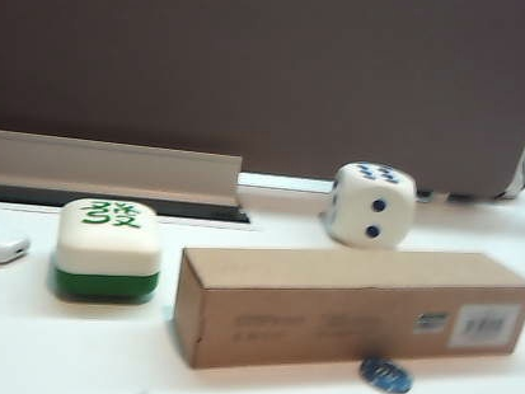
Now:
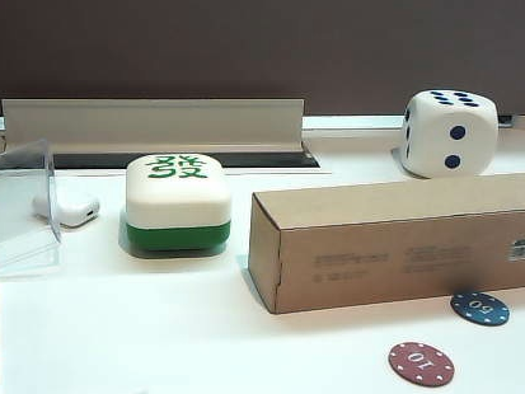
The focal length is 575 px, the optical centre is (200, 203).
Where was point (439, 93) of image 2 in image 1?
[364, 167]
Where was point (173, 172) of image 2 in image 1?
[107, 219]
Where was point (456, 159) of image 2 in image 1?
[376, 230]
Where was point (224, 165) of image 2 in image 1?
[159, 214]
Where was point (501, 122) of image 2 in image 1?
[420, 197]
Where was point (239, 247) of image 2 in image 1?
[166, 298]
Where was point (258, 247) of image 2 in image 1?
[183, 302]
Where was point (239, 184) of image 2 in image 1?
[172, 234]
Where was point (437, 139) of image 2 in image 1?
[360, 210]
